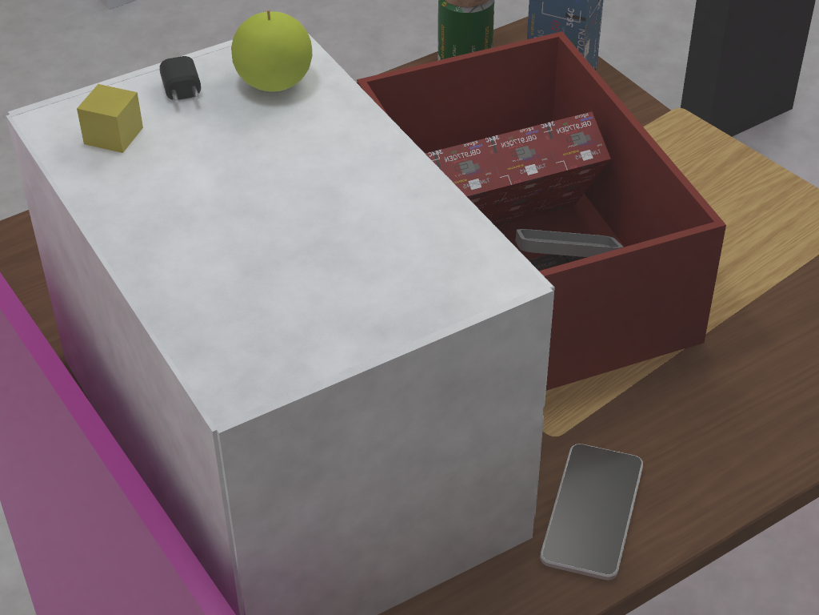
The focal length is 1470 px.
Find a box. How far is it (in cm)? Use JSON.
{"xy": [527, 168], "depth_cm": 161.9}
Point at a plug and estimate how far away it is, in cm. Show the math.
Position in the image: (180, 78)
Opposite edges: (163, 82), (198, 75)
Apparent span = √((198 − 163)² + (82 − 75)²) = 36 px
Physical span ≈ 3.3 cm
Depth = focal length × physical span ÷ apparent span = 1470 × 3.3 ÷ 36 = 134.8 cm
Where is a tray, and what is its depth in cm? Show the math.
Position in the image: (565, 247)
Opposite edges: (516, 239), (618, 248)
Apparent span = √((618 − 516)² + (248 − 239)²) = 102 px
Physical span ≈ 10.6 cm
Depth = focal length × physical span ÷ apparent span = 1470 × 10.6 ÷ 102 = 152.8 cm
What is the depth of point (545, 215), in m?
1.760
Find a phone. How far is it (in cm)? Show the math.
Position in the image: (592, 512)
Opposite edges: (555, 502), (629, 520)
Apparent span = √((629 − 555)² + (520 − 502)²) = 76 px
Physical span ≈ 7.4 cm
Depth = focal length × physical span ÷ apparent span = 1470 × 7.4 ÷ 76 = 143.1 cm
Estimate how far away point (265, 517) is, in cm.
117.7
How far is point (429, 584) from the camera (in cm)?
137.2
